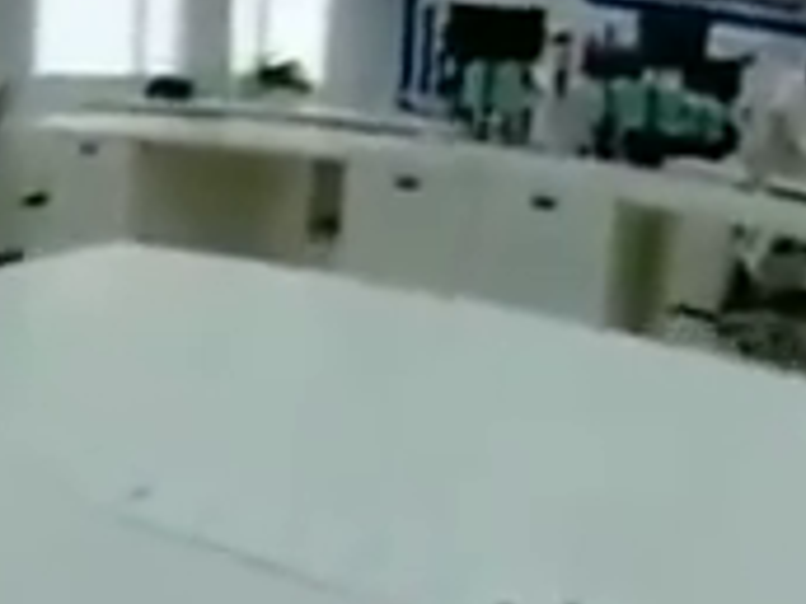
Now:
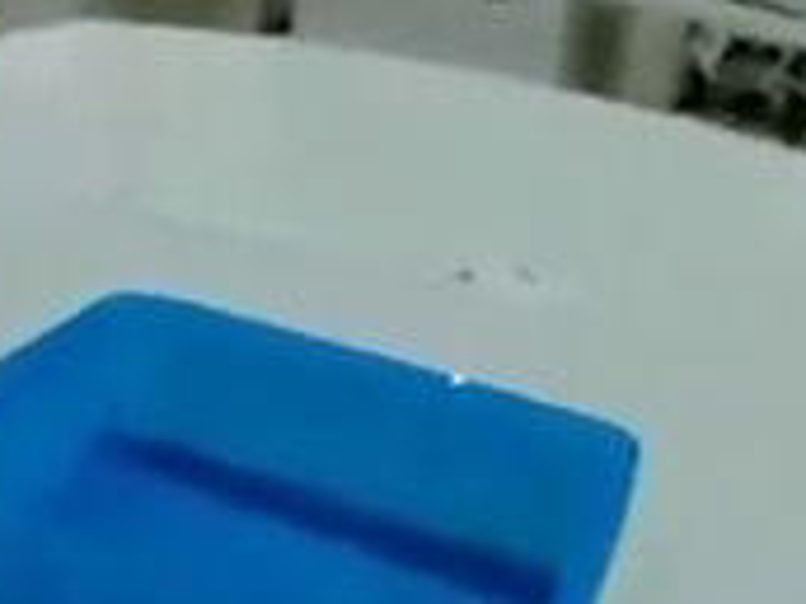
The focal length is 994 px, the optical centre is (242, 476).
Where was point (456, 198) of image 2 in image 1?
[500, 494]
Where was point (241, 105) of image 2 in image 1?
[283, 355]
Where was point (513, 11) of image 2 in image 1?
[560, 220]
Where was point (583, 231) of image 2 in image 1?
[635, 533]
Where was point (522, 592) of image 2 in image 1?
out of view
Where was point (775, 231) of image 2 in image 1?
out of view
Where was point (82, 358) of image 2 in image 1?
out of view
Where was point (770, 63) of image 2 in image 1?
out of view
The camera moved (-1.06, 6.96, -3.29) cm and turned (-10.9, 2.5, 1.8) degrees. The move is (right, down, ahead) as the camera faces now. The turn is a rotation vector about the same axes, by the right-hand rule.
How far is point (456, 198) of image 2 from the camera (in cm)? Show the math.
Match in image 1: (500, 494)
Lens distortion: too large to triangulate
Depth ≈ 57.0 cm
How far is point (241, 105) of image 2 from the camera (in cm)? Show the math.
Match in image 1: (283, 355)
Lens distortion: too large to triangulate
Depth ≈ 74.2 cm
